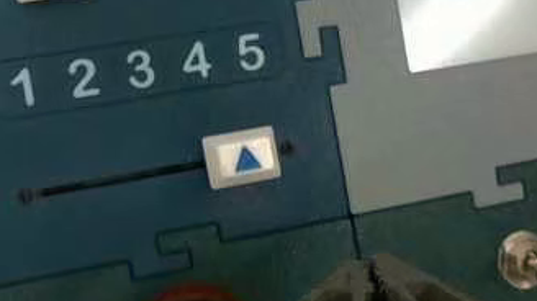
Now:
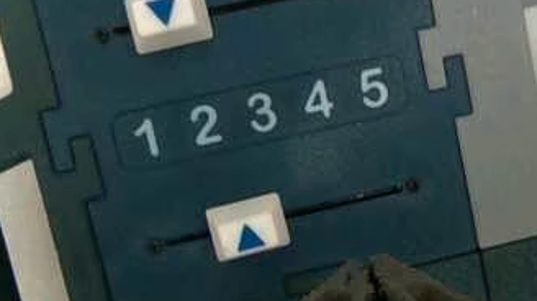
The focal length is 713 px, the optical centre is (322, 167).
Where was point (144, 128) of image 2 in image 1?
[21, 77]
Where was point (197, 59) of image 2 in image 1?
[78, 13]
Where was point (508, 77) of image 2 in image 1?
[380, 51]
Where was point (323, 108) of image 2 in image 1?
[201, 69]
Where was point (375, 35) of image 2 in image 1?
[254, 2]
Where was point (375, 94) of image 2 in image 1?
[252, 58]
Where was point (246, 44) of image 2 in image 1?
[127, 2]
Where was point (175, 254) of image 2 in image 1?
[45, 205]
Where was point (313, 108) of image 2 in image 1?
[191, 68]
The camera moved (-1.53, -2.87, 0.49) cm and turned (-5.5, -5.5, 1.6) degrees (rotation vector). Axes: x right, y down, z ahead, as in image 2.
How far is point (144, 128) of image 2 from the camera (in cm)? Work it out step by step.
In image 1: (21, 77)
Lens distortion: small
With the camera's turn undone = (21, 77) rotated by (5.5, 5.5, -1.6) degrees = (91, 18)
Shift in y = 18 - 128 = -110 px
Pixels from centre = 18 - 167 = -149 px
Depth = (focal length · move down - pixels from centre · move ahead) / shift = (713 · (-2.87) - (-149) · 0.49) / (-110) = (-2046.31 - (-73.01)) / (-110) = -1973.3 / (-110) = 17.9 cm
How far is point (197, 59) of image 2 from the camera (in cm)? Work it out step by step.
In image 1: (78, 13)
Lens distortion: small
With the camera's turn undone = (78, 13) rotated by (5.5, 5.5, -1.6) degrees = (142, -49)
Shift in y = -49 - 59 = -108 px
Pixels from centre = -49 - 167 = -216 px
Depth = (focal length · move down - pixels from centre · move ahead) / shift = (713 · (-2.87) - (-216) · 0.49) / (-108) = (-2046.31 - (-105.84)) / (-108) = -1940.47 / (-108) = 18.0 cm
